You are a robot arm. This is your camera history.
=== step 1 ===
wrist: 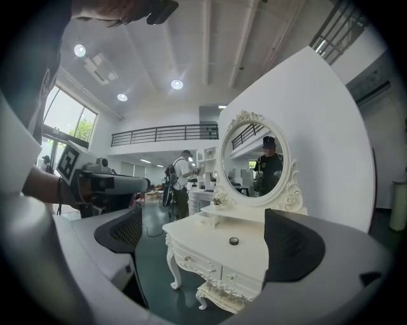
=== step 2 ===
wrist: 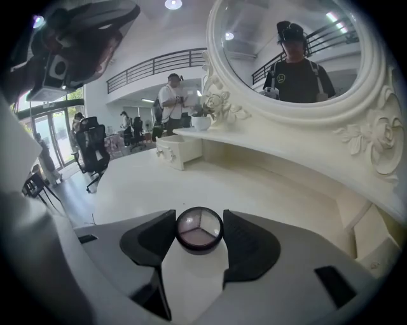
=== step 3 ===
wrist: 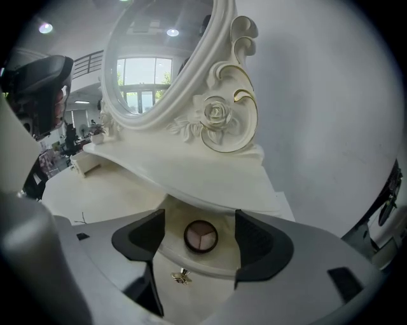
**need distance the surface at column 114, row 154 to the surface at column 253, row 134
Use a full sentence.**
In the real scene, the surface at column 114, row 154 and the surface at column 253, row 134 are separated by 0.36 meters, point to point.

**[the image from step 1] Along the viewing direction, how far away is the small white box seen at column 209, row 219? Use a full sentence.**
The z-distance from the camera to the small white box seen at column 209, row 219 is 0.57 meters.

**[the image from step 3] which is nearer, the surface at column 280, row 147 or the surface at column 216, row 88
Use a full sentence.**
Depth-wise, of the surface at column 280, row 147 and the surface at column 216, row 88, the nearer is the surface at column 216, row 88.

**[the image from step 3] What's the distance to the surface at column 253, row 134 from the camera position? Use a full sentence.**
The surface at column 253, row 134 has a depth from the camera of 0.17 meters.

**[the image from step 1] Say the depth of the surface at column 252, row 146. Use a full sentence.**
Measured from the camera, the surface at column 252, row 146 is 0.68 meters away.

